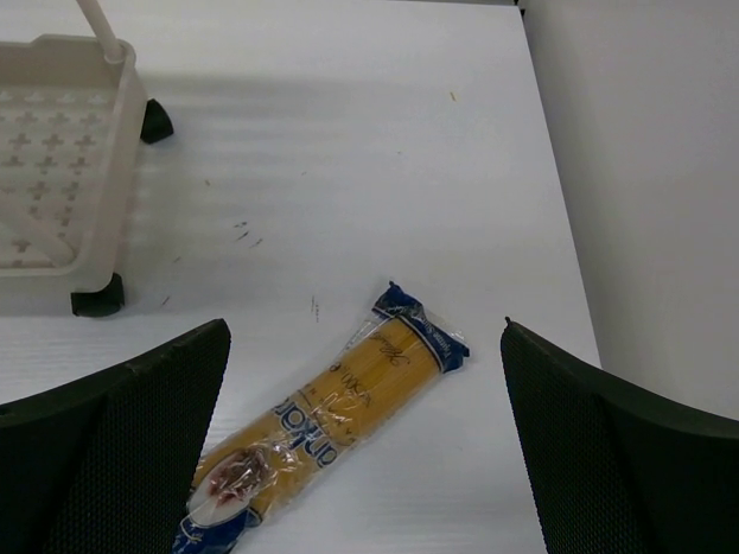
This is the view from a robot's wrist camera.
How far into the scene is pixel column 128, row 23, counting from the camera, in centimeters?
48.4 centimeters.
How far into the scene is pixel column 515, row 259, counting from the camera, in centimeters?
40.7 centimeters.
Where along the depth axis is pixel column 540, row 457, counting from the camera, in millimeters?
110 millimeters.
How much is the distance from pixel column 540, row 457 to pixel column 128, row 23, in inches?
22.3 inches.
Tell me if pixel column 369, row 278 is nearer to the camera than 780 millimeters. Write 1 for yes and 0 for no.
1
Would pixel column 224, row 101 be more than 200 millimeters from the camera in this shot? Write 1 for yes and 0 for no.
1
